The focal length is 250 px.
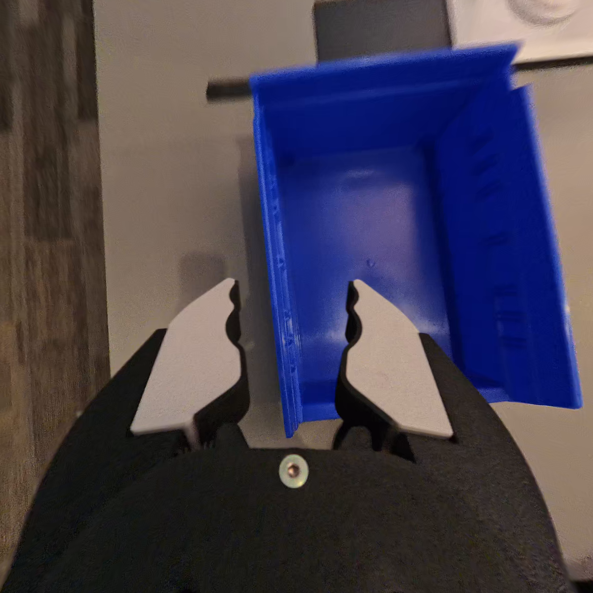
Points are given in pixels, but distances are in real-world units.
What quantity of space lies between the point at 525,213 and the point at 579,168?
18.5cm

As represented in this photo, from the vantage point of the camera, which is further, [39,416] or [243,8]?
[39,416]

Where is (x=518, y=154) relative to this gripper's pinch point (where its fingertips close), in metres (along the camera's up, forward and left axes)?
(0.107, 0.057, -0.180)

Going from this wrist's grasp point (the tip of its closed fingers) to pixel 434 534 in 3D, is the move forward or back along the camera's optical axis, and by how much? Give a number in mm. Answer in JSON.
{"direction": "back", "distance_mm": 102}

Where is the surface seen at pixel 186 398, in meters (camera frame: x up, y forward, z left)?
(-0.027, 0.067, 0.030)

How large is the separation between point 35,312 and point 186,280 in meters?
1.21

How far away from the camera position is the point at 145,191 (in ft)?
0.97

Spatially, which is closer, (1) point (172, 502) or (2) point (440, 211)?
(1) point (172, 502)

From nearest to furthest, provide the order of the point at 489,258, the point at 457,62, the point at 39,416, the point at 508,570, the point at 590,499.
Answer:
the point at 508,570 < the point at 457,62 < the point at 489,258 < the point at 590,499 < the point at 39,416

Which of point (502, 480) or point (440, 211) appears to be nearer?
point (502, 480)

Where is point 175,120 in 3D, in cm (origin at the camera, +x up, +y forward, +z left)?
(21.2, 30.0, 14.6)

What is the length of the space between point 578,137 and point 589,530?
44.1cm

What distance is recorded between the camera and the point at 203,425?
0.06m

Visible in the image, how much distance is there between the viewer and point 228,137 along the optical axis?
29.8 centimetres

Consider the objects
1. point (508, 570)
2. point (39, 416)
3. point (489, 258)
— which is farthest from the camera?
point (39, 416)

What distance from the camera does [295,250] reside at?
11.39 inches

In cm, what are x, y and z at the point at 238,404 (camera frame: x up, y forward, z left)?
(-3.1, 7.2, 1.7)

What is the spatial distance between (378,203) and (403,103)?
0.09 meters

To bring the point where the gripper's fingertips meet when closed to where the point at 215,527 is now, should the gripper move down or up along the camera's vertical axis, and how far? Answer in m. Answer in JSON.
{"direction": "down", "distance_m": 0.047}

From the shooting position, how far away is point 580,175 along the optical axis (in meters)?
0.29

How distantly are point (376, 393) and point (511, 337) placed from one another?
0.23 meters

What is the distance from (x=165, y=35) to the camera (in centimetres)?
30.6

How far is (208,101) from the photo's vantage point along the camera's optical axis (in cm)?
30.1

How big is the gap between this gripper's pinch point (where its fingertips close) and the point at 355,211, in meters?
0.19

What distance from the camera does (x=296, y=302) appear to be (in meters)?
0.29

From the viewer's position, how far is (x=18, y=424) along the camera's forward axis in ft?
3.33

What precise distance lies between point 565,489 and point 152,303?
506 mm
